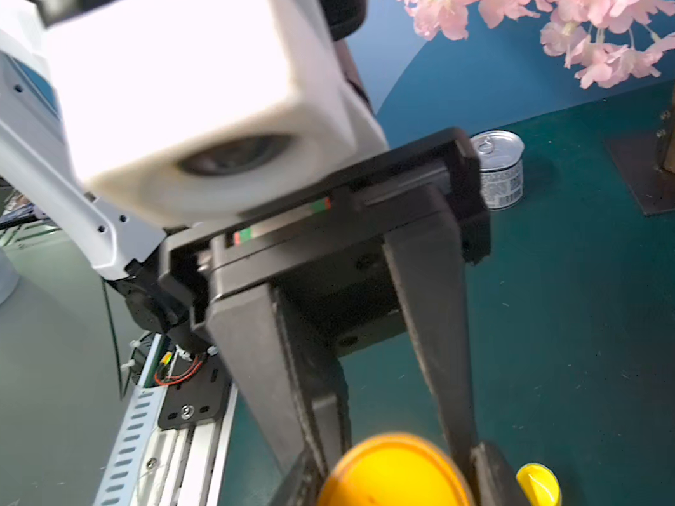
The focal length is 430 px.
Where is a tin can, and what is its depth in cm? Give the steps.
Pixel: (499, 147)
Opposite edges: (494, 129), (510, 205)
Size in pixels = sqrt((510 - 494)^2 + (205 - 129)^2) = 78 px
Real size ≈ 9.8 cm
Depth = focal length * real size / size in pixels = 430 * 9.8 / 78 = 54.0 cm
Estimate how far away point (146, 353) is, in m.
0.53
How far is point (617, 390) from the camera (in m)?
0.37
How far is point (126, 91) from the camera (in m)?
0.05
